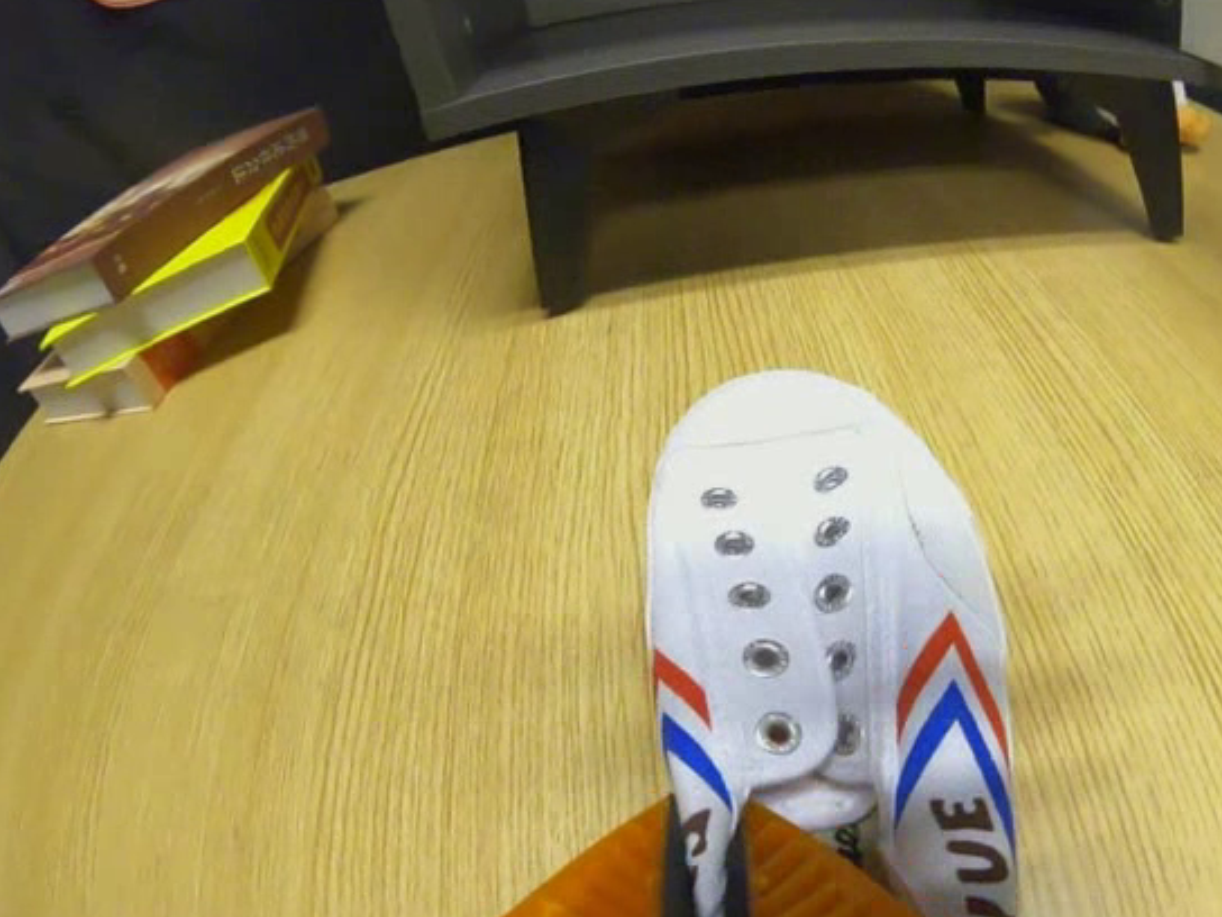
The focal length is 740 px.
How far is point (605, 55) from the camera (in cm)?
24.8
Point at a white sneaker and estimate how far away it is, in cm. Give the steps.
Position in the image: (897, 709)
Opposite edges: (657, 683), (1000, 666)
Size in pixels = √((1000 - 657)² + (683 - 666)²) = 343 px
True size ≈ 7.3 cm
Depth = focal length × true size / size in pixels = 740 × 7.3 / 343 = 15.7 cm
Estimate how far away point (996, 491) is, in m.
0.225
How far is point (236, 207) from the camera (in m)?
0.365
